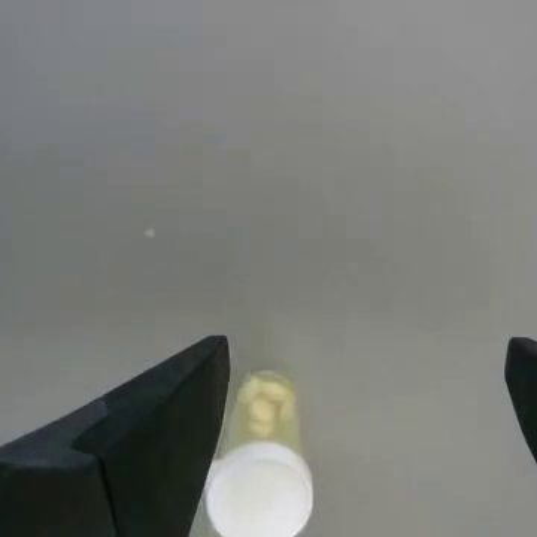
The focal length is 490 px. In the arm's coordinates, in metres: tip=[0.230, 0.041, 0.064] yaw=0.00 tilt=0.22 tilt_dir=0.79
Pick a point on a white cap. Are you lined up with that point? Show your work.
White cap: at (260, 478)
Spot straight below the gripper: (329, 296)
Gap right in the picture ~ -0.025 m
Gap up in the picture ~ -0.032 m
Picture right, in the arm's axes = (cos(yaw), sin(yaw)) = (cos(0.00), sin(0.00)) = (1.000, 0.000)
Picture up, in the arm's axes = (-sin(yaw), cos(yaw)) = (0.000, 1.000)
Move = gap right * picture right + gap up * picture up = -0.025 * (1.000, 0.000) + (-0.032) * (0.000, 1.000) = (-0.025, -0.032) m
Goal = tip + move = (0.230, 0.041) + (-0.025, -0.032) = (0.205, 0.009) m
Distance to move = sqrt((-0.025)**2 + (-0.032)**2) = 0.041 m
Lined up (within 0.02 m)? 0.041 >= 0.02, so no
